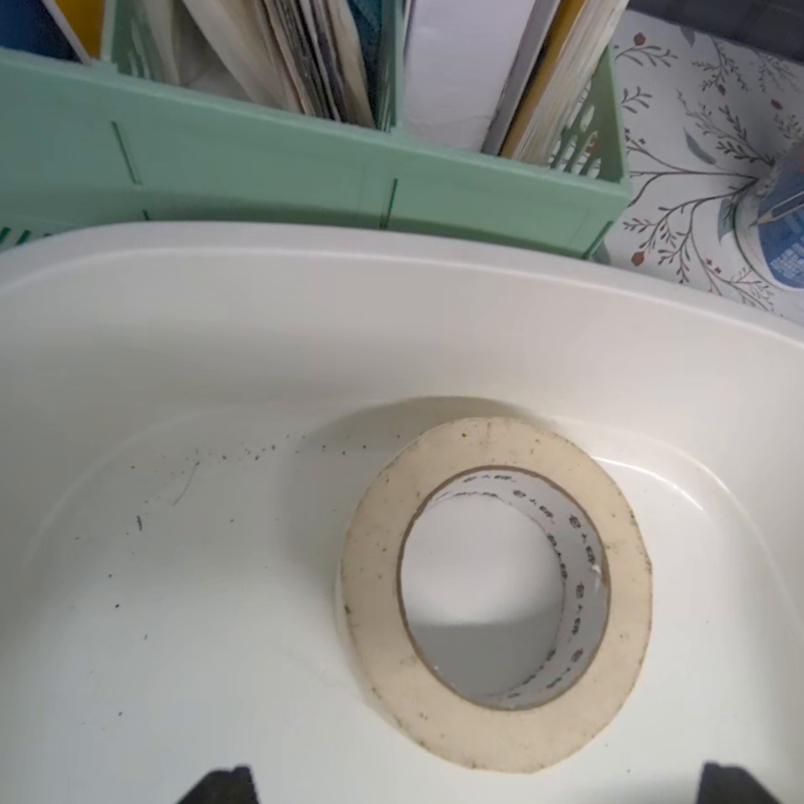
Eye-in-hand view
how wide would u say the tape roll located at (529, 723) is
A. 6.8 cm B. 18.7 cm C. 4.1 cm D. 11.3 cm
D
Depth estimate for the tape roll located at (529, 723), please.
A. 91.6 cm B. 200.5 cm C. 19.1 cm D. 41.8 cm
C
